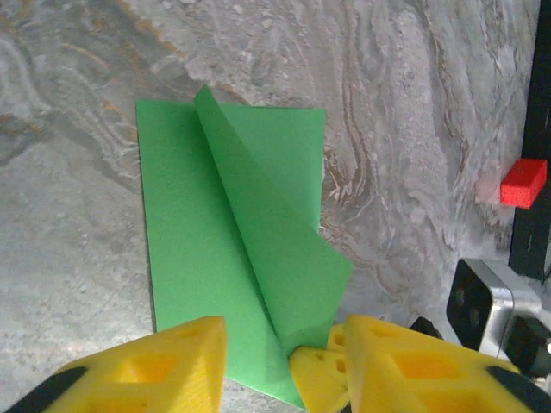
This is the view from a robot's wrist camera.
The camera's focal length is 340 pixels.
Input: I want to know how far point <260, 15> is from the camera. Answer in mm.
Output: Somewhere near 150 mm.
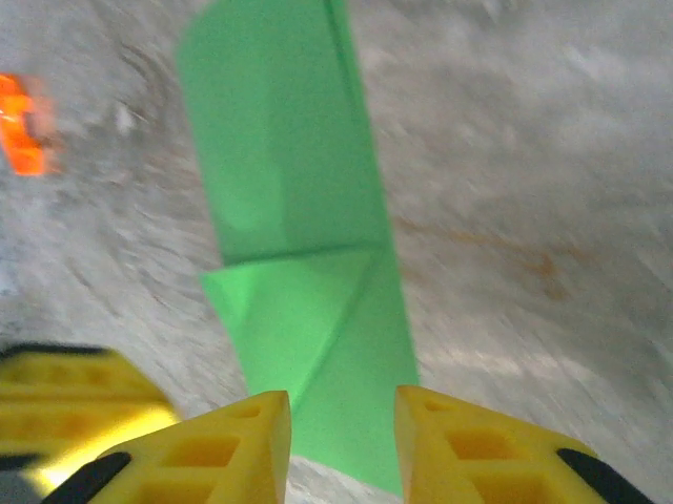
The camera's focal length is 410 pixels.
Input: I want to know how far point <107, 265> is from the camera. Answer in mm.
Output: Somewhere near 321 mm.
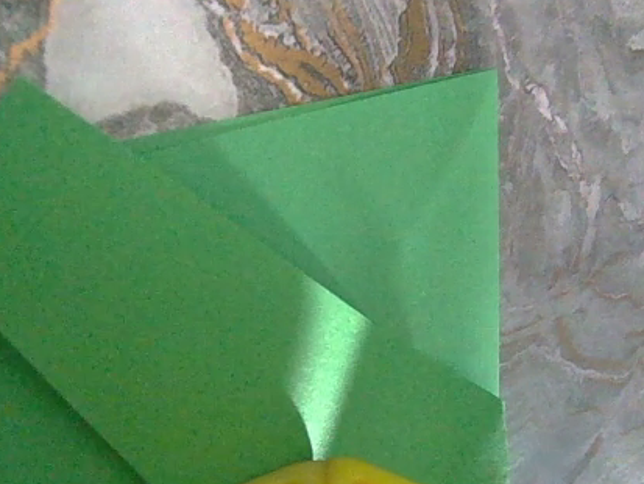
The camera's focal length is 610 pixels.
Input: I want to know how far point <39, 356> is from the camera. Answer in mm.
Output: Somewhere near 60 mm.
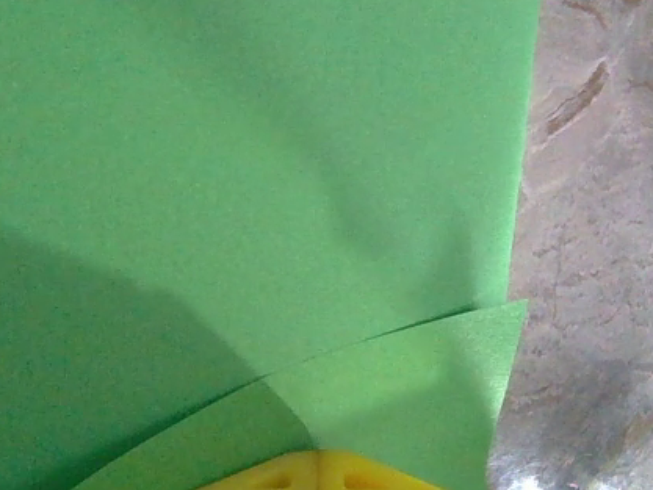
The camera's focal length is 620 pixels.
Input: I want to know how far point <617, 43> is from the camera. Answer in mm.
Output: Somewhere near 129 mm.
